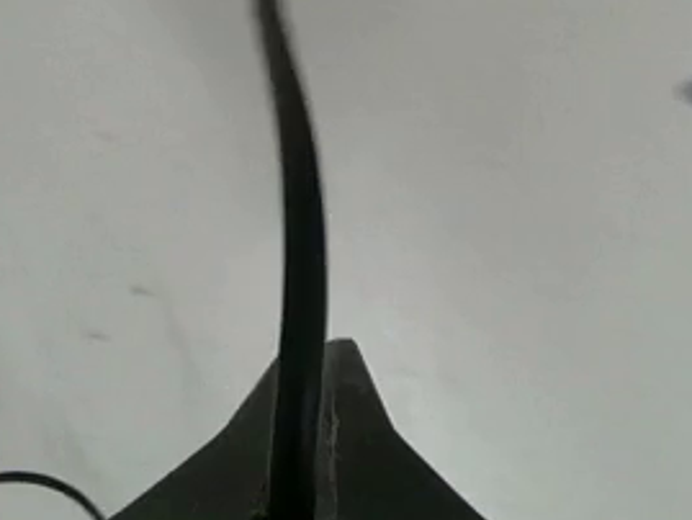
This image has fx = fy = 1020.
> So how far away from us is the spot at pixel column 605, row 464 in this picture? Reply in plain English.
It's 49.7cm away.
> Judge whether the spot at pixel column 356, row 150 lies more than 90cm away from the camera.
Nope.
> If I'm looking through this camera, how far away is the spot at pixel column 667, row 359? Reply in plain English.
Approximately 50.5cm.
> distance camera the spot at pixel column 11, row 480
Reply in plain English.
Depth: 43.8cm.
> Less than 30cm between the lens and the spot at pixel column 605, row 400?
Nope.
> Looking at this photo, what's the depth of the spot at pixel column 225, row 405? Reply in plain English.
About 45.9cm.
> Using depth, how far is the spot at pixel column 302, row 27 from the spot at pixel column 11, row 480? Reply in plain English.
I'd say 23.9cm.
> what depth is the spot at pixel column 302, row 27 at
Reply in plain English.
The spot at pixel column 302, row 27 sits about 47.1cm away.
